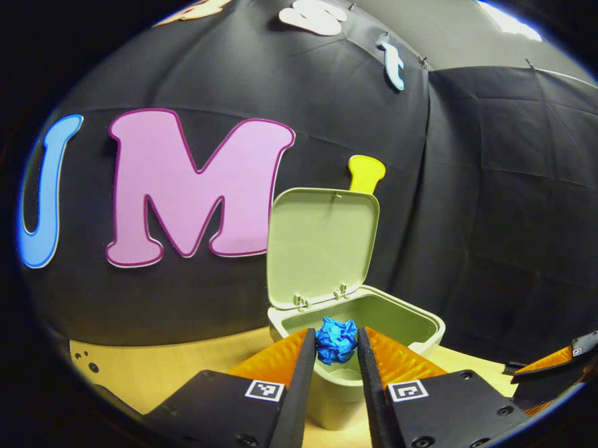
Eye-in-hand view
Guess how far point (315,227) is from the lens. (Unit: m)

~0.300m.

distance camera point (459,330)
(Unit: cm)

~58.2cm.

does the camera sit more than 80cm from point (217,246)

Nope.

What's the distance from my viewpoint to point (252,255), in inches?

~17.9in.

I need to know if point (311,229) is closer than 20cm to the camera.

Nope.

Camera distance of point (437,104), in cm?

~69.2cm.

